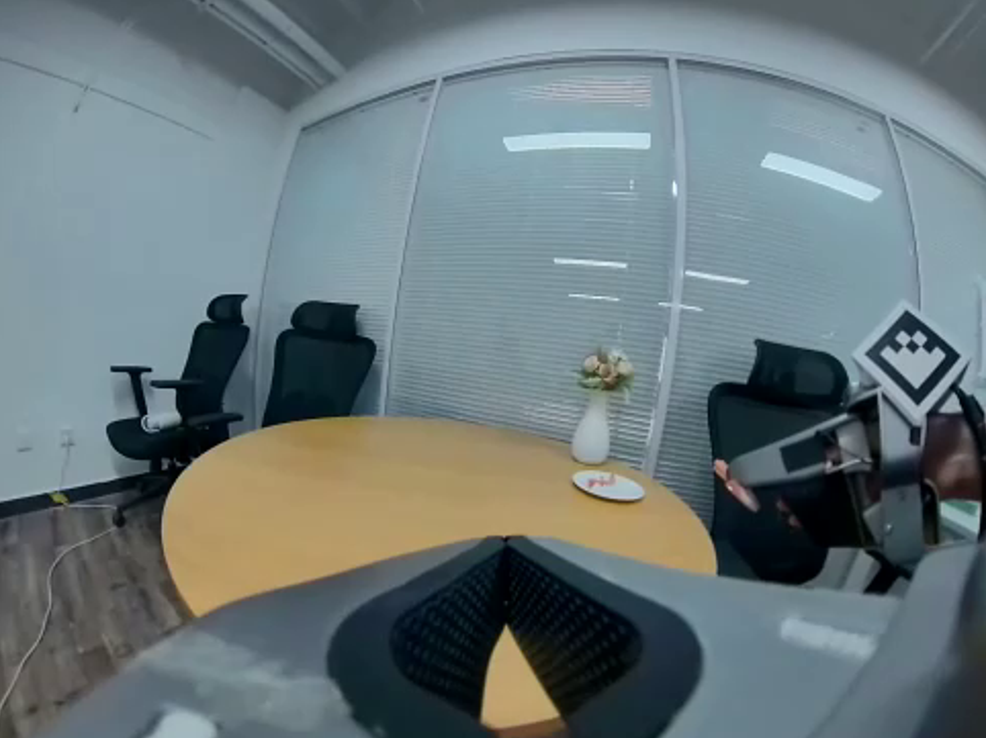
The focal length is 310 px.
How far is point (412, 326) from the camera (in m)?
1.280
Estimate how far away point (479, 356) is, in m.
1.186
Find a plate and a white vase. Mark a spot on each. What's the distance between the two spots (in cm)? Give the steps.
Plate: at (598, 483), depth ~ 63.9 cm
White vase: at (594, 428), depth ~ 78.9 cm
Difference across the image ~ 10.5 cm
Depth difference = 78.9 - 63.9 = 15.0 cm
Total distance = sqrt(difference across the image**2 + depth difference**2) = sqrt(10.5**2 + 15.0**2) = 18.3 cm
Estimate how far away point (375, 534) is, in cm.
36.5
